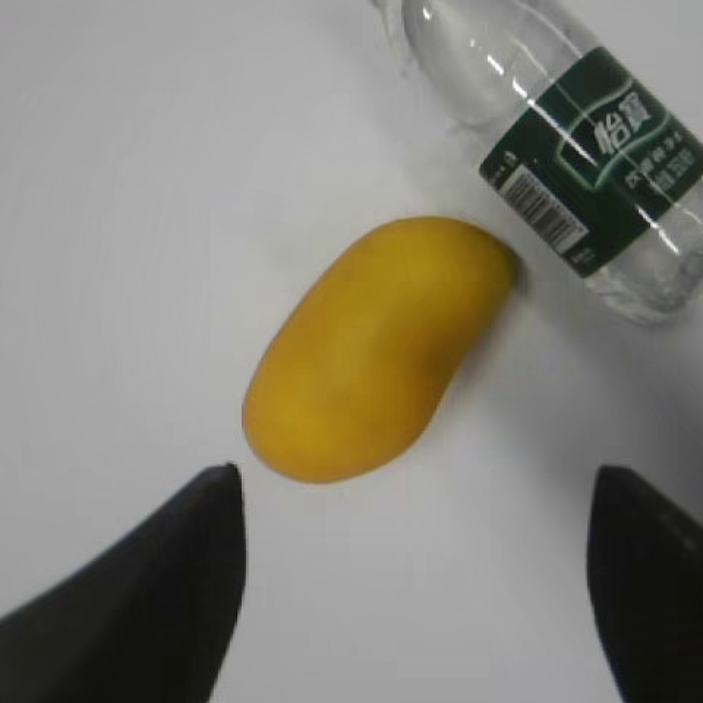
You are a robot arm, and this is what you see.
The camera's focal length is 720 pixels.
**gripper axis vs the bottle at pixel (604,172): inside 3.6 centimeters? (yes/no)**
No

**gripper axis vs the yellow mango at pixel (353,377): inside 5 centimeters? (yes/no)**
Yes

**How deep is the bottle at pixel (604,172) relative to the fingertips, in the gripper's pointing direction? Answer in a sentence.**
The gripper's remaining advance to be level with the bottle at pixel (604,172) is 13 centimeters.

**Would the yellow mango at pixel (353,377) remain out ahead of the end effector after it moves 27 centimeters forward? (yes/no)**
No

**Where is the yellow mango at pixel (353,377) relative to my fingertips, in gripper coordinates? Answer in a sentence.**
Using the gripper's own axes, the move from the fingertips to the yellow mango at pixel (353,377) is 2 centimeters left, 3 centimeters down and 12 centimeters forward.

